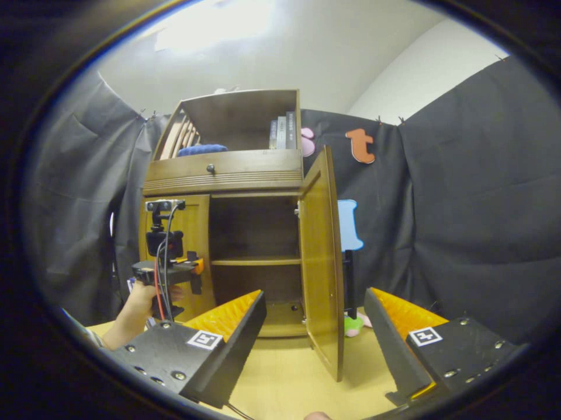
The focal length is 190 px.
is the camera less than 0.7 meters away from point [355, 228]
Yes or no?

no

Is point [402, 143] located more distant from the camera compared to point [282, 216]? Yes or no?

yes

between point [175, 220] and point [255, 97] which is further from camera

point [255, 97]

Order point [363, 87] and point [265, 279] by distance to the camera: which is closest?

point [265, 279]

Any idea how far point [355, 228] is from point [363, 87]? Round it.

2.25 meters

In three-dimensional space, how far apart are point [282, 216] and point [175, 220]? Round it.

0.50 meters

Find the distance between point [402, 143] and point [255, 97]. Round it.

1.07 meters

